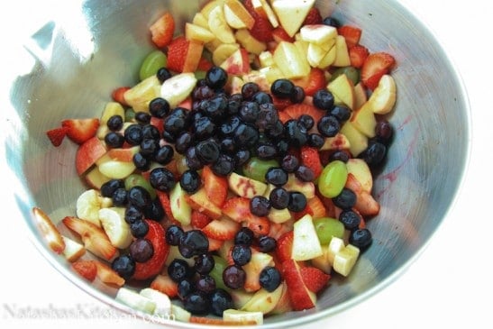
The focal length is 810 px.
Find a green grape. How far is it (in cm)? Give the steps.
Pixel: (333, 178)
Opposite edges: (324, 196), (342, 161)
Size in pixels = √((342 − 324)² + (196 − 161)²) = 39 px
Actual size ≈ 2.2 cm
Distance = focal length × actual size / size in pixels = 810 × 2.2 / 39 = 45.7 cm
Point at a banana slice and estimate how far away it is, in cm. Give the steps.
Pixel: (115, 226)
Opposite edges: (106, 208), (126, 247)
Size in pixels = √((126 − 106)² + (247 − 208)²) = 44 px
Actual size ≈ 2.5 cm
Distance = focal length × actual size / size in pixels = 810 × 2.5 / 44 = 46.0 cm
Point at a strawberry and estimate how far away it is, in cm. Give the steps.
Pixel: (157, 255)
Opposite edges: (146, 278), (159, 224)
Size in pixels = √((159 − 146)² + (278 − 224)²) = 56 px
Actual size ≈ 3.2 cm
Distance = focal length × actual size / size in pixels = 810 × 3.2 / 56 = 46.3 cm
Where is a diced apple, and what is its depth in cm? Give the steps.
Pixel: (305, 240)
Opposite edges: (304, 215), (306, 260)
Size in pixels = √((306 − 304)² + (260 − 215)²) = 45 px
Actual size ≈ 2.5 cm
Distance = focal length × actual size / size in pixels = 810 × 2.5 / 45 = 45.0 cm
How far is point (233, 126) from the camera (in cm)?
47.0
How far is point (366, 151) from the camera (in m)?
0.496
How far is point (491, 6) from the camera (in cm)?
58.2
